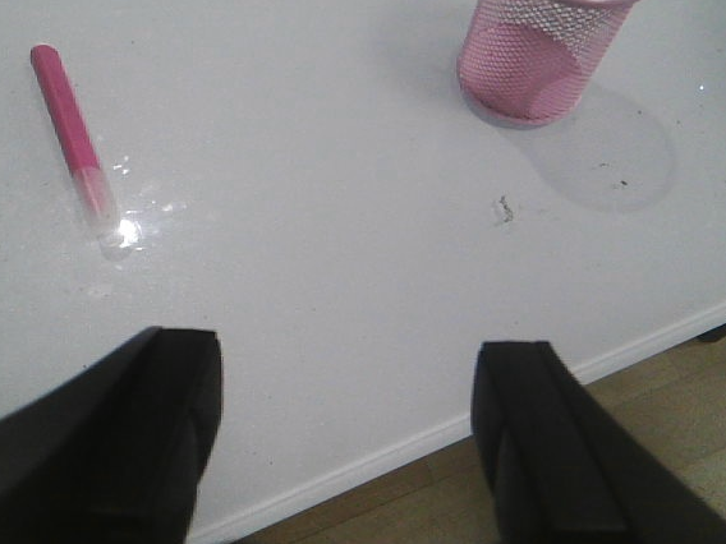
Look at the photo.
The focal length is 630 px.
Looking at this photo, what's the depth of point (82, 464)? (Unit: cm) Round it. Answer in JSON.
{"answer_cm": 8}
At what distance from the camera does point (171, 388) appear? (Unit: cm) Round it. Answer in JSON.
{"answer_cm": 10}
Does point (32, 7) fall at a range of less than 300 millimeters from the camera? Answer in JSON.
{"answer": false}
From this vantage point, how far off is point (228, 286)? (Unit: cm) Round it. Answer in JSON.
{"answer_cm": 32}
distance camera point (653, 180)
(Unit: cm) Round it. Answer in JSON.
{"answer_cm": 37}
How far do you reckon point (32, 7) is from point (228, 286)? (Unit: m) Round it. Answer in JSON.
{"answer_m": 0.24}
